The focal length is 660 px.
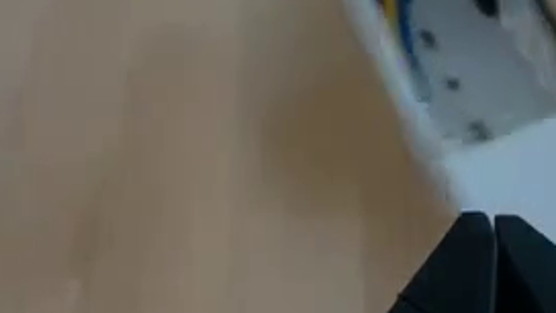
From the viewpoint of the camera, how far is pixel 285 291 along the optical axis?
0.211 meters

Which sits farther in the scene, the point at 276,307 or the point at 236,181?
the point at 236,181

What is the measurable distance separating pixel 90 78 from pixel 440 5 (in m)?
0.141

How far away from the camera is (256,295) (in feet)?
0.698

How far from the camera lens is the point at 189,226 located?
0.764 feet

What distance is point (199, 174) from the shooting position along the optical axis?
245mm

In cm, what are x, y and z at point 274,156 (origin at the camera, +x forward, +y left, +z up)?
(24.2, 0.0, 0.0)

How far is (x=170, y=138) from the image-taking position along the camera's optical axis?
0.257 meters

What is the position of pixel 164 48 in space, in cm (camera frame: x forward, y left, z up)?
(28.6, 4.4, 4.4)

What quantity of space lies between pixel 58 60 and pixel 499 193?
8.12 inches

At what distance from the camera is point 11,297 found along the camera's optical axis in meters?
0.231

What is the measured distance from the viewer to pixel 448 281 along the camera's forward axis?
3.05 inches

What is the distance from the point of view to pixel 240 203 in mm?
234

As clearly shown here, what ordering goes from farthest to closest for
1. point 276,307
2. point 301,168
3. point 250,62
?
point 250,62 → point 301,168 → point 276,307

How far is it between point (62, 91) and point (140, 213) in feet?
0.236

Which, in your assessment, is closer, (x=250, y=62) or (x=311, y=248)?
(x=311, y=248)

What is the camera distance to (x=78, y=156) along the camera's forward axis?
0.854 feet

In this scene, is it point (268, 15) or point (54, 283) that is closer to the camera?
point (54, 283)

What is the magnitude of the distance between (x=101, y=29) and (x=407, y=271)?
0.172 m

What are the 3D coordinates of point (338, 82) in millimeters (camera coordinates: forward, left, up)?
(256, -24, 28)

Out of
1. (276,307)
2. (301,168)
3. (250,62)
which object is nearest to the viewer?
(276,307)

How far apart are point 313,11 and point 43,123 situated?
0.368ft

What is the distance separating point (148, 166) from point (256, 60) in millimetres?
59
